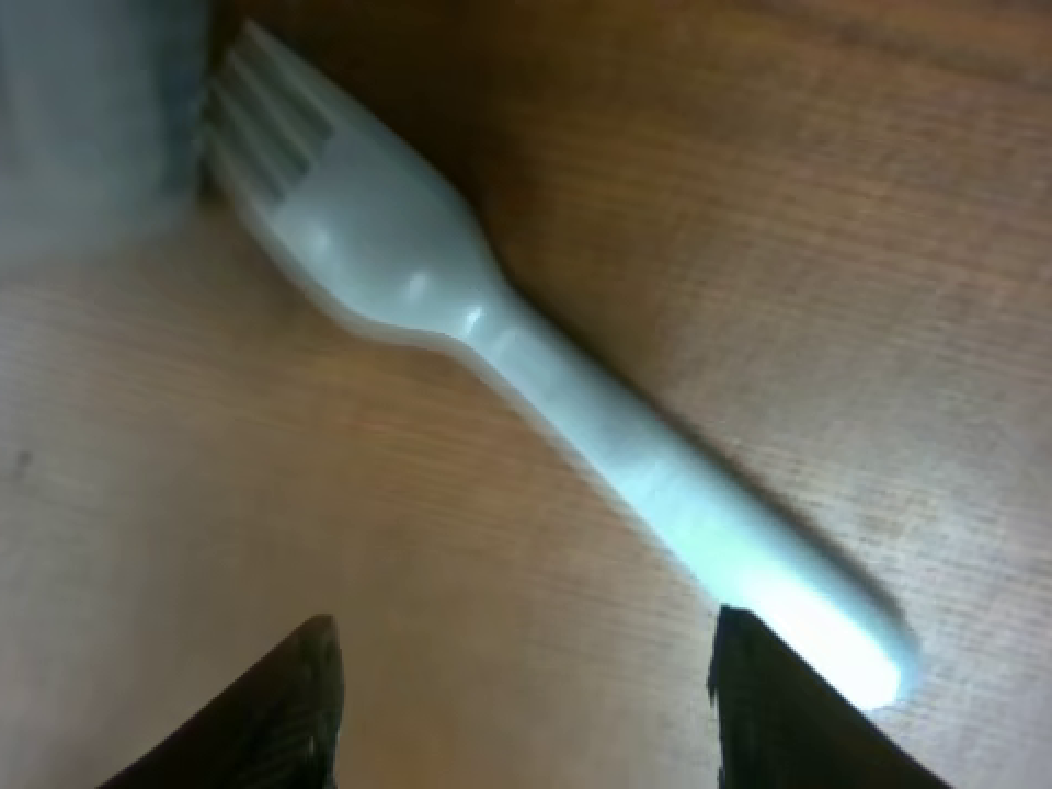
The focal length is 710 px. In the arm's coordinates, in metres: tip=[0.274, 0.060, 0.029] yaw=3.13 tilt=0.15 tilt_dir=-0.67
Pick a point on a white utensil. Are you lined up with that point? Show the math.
White utensil: pixel (362, 222)
Where the gripper would land: (534, 506)
Error right in the image ≈ -0.027 m
Error up in the image ≈ 0.053 m
Image right, in the arm's axes = (cos(yaw), sin(yaw)) = (cos(3.13), sin(3.13)) = (-1.000, 0.012)
Image up, in the arm's axes = (-sin(yaw), cos(yaw)) = (-0.012, -1.000)
Move = error right × image right + error up × image up = -0.027 × (-1.000, 0.012) + 0.053 × (-0.012, -1.000) = (0.026, -0.053) m
New position = tip + move = (0.274, 0.060) + (0.026, -0.053) = (0.300, 0.007) m
Distance to move = √(0.026² + (-0.053)²) = 0.059 m
Lined up (within 0.02 m)? 0.059 ≥ 0.02, so no
